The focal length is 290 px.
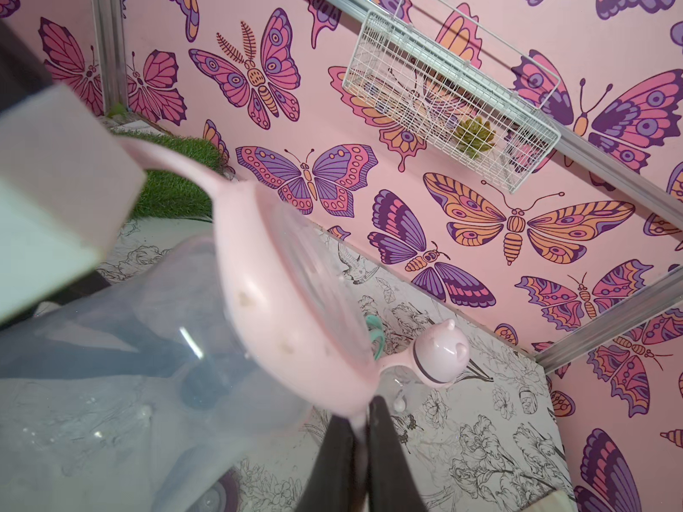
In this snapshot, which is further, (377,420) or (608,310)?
(608,310)

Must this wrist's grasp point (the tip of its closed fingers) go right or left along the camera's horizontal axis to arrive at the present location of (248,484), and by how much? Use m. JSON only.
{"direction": "left", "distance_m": 0.114}

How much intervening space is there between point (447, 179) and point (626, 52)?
12.04 inches

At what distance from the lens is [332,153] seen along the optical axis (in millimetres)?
621

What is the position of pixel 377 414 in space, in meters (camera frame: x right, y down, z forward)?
(0.011, 0.043, 0.084)

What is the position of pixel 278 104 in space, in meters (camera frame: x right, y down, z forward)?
(-0.130, -0.294, 0.602)

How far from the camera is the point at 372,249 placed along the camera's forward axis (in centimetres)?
71.4

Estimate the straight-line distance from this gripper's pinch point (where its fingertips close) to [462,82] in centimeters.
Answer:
50.4

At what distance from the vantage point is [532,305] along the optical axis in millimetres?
663

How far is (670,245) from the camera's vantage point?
51.1cm

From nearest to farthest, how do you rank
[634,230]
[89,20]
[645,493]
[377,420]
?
[377,420] → [645,493] → [634,230] → [89,20]

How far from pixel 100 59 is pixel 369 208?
642 millimetres

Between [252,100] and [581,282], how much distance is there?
0.798 meters

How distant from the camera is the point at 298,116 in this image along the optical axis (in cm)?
60.3

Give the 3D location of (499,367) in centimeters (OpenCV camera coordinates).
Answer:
(35.4, 23.3, 62.6)

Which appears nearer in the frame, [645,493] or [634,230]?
[645,493]

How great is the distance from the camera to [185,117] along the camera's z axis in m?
0.685

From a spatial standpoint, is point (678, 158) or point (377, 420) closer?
point (377, 420)

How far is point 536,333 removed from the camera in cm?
69.9

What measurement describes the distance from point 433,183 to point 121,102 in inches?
29.13

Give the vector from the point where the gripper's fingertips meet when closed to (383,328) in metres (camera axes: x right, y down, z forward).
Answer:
(0.080, 0.087, 0.480)

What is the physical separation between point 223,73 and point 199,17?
9.0 centimetres

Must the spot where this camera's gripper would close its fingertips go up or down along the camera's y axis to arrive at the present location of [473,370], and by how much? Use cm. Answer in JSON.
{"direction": "down", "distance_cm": 17.5}

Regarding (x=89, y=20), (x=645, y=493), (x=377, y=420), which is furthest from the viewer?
(x=89, y=20)

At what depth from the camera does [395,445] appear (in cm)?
7.3

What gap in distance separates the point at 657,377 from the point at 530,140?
471 mm

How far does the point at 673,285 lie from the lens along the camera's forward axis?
0.524 m
